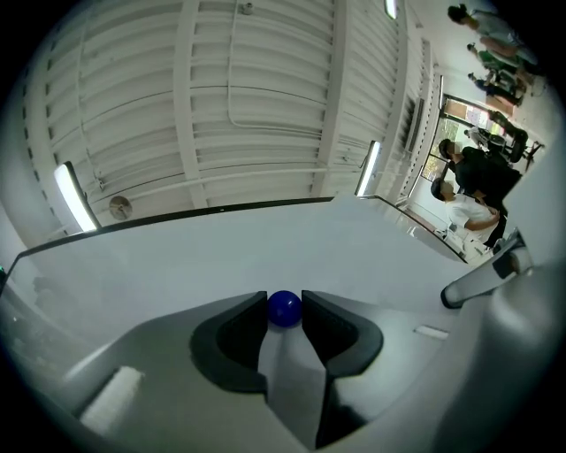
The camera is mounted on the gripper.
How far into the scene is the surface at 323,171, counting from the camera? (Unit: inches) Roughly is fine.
59 in
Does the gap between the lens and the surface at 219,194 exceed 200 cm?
no
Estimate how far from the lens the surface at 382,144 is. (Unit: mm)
2043 mm
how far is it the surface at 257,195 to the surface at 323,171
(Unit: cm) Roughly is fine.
84 cm
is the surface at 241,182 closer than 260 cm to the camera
yes
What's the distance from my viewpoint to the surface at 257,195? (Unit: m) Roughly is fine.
1.58 m
